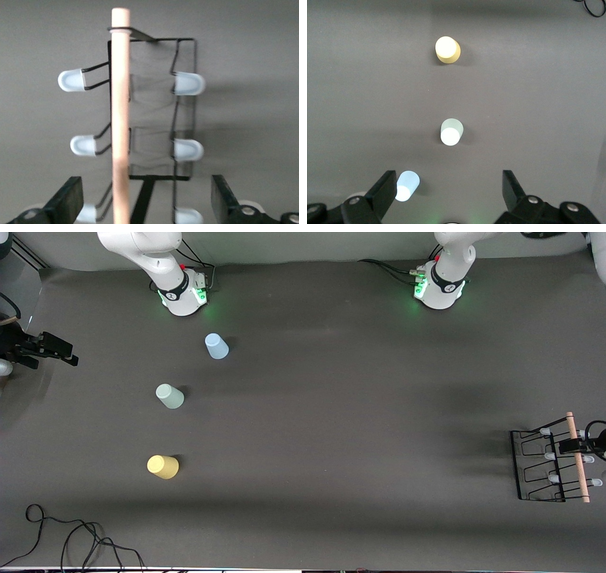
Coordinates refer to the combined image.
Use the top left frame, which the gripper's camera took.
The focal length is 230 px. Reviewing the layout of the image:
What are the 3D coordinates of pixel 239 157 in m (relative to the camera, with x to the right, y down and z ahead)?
(0.144, 0.073, 0.357)

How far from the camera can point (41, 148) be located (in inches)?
16.13

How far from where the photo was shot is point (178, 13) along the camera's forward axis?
12.80 inches

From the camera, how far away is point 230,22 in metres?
0.32

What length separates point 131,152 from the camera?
0.38 meters

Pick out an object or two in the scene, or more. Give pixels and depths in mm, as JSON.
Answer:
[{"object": "rod", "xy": [120, 126], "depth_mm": 187}, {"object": "holder", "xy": [183, 114], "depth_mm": 357}]

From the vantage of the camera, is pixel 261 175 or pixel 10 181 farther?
pixel 10 181

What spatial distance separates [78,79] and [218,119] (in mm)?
227

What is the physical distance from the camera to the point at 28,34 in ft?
1.21

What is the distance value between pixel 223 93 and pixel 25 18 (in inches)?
13.12

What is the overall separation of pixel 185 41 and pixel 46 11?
22.2cm

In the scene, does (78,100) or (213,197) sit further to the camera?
(78,100)

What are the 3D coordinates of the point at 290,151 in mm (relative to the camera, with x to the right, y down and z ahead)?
(221, 62, 342)

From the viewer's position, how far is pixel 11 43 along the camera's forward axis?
0.38 meters

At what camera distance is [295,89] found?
322mm

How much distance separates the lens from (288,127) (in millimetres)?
335

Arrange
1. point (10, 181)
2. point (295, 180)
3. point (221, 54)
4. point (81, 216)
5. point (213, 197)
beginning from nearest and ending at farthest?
point (213, 197) < point (81, 216) < point (221, 54) < point (295, 180) < point (10, 181)

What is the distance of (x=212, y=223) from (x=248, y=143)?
0.508 ft
